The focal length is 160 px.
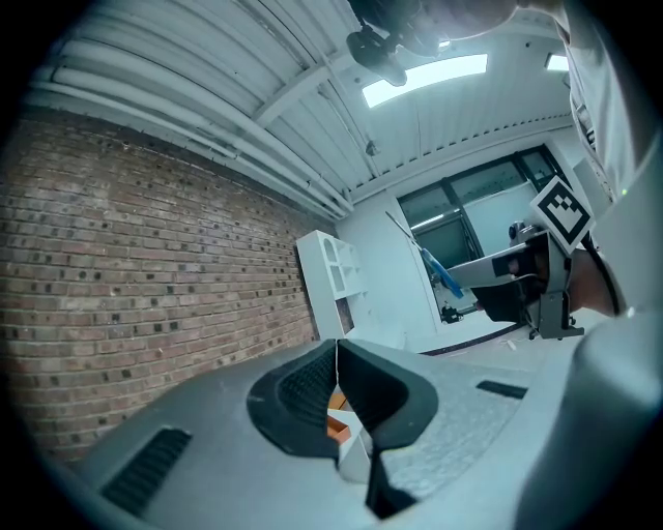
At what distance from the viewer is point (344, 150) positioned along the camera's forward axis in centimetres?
172.6

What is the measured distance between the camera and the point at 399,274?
7.328 ft

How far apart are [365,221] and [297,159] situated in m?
1.549

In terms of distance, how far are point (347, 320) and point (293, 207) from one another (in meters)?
1.537

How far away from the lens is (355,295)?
196.0 centimetres

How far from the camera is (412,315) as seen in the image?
2.097 metres

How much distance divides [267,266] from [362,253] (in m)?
1.639

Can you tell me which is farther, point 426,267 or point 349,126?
point 426,267

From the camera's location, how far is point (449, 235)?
2.243m

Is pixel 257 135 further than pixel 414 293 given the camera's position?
No

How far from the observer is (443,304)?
7.229 ft

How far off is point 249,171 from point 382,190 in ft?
6.770

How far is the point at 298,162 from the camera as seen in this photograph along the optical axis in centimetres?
129.0

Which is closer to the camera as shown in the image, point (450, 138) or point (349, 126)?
point (349, 126)

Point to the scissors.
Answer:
[431,264]

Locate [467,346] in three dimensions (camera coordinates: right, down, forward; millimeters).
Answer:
(1991, 1219, 1734)

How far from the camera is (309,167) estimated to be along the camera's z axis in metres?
1.410

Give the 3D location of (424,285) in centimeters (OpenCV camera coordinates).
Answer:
(132.4, 30.7, 208.1)
